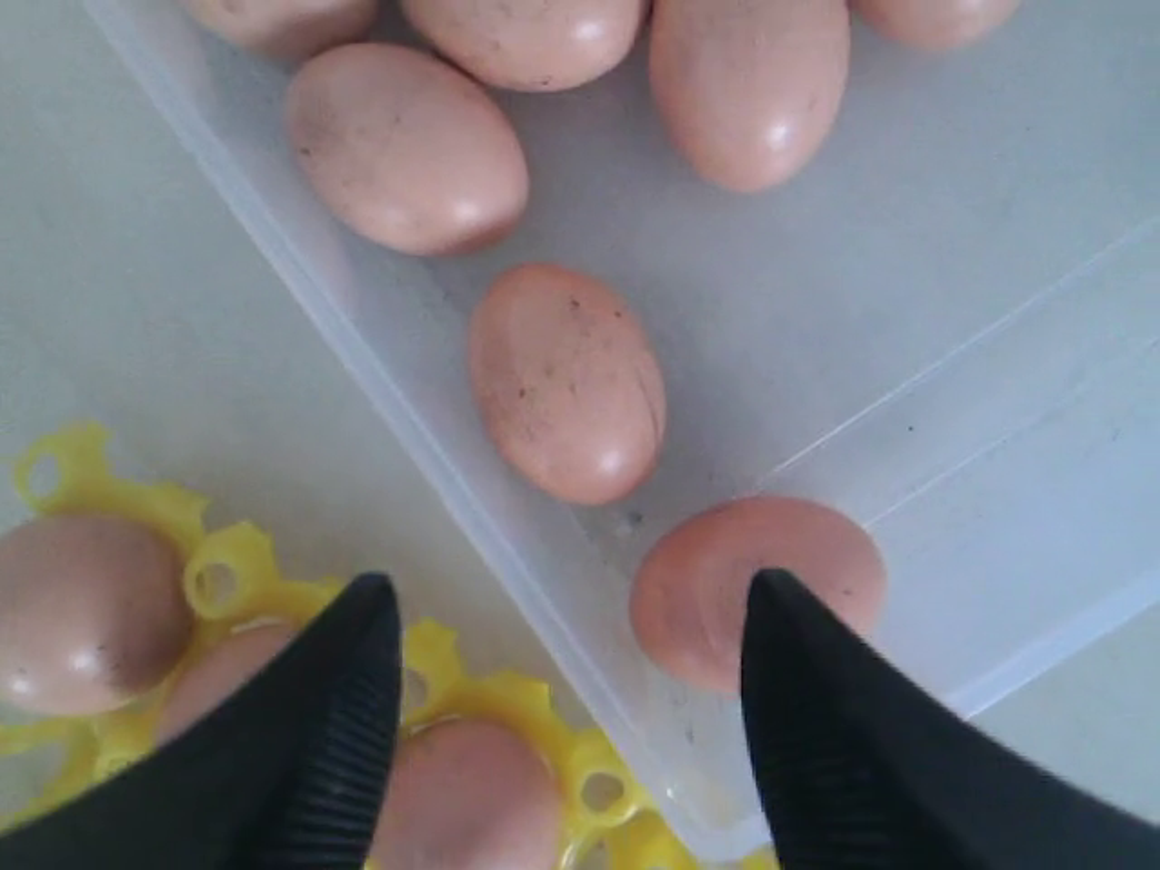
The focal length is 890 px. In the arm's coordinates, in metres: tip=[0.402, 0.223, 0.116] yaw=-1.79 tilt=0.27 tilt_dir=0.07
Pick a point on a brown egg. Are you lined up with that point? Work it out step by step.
Brown egg: pixel (691, 593)
Spot straight below the gripper: (595, 505)
Error right in the image: about 0.021 m
Error up in the image: about -0.018 m
Image right, in the arm's axes = (cos(yaw), sin(yaw)) = (cos(-1.79), sin(-1.79)) = (-0.217, -0.976)
Image up, in the arm's axes = (-sin(yaw), cos(yaw)) = (0.976, -0.217)
Move = error right * image right + error up * image up = 0.021 * (-0.217, -0.976) + (-0.018) * (0.976, -0.217) = (-0.022, -0.017) m
Target = tip + move = (0.402, 0.223) + (-0.022, -0.017) = (0.380, 0.206) m
Length of the move = sqrt((-0.022)^2 + (-0.017)^2) = 0.028 m
Lined up (within 0.02 m)? 0.028 >= 0.02, so no
